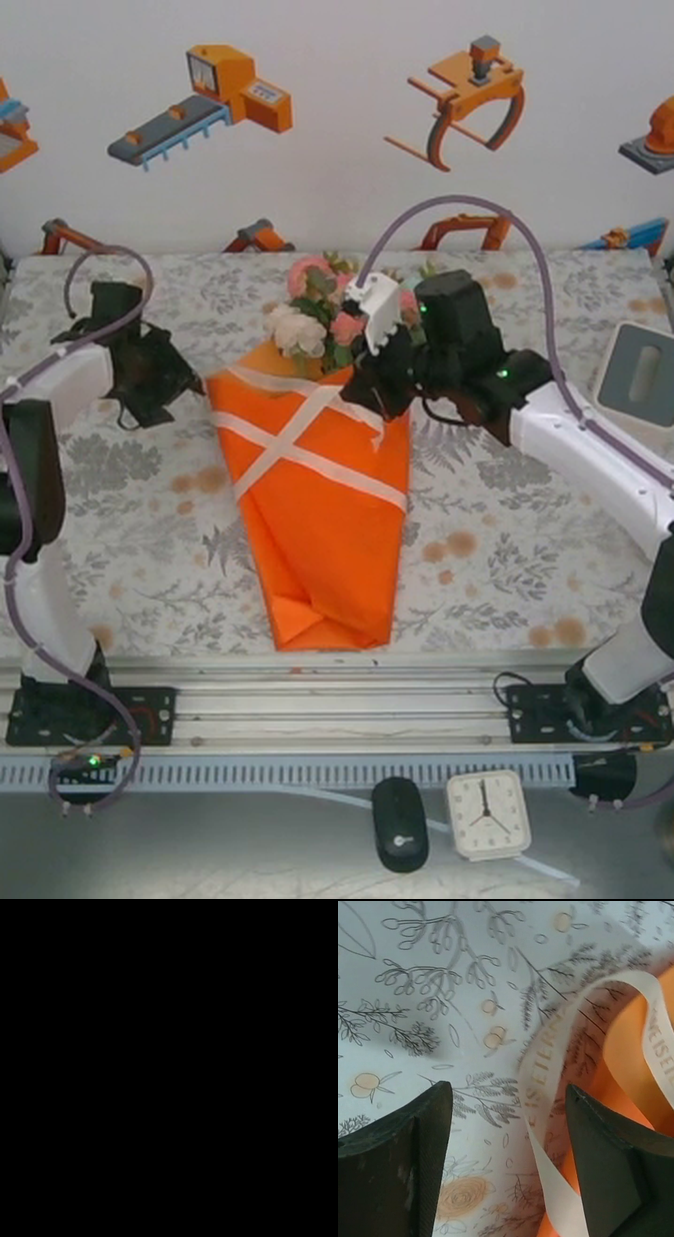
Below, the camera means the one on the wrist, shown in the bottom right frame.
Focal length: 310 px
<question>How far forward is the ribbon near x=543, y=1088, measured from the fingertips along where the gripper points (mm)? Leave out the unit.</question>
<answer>26</answer>
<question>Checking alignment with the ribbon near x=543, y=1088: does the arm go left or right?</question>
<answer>right</answer>
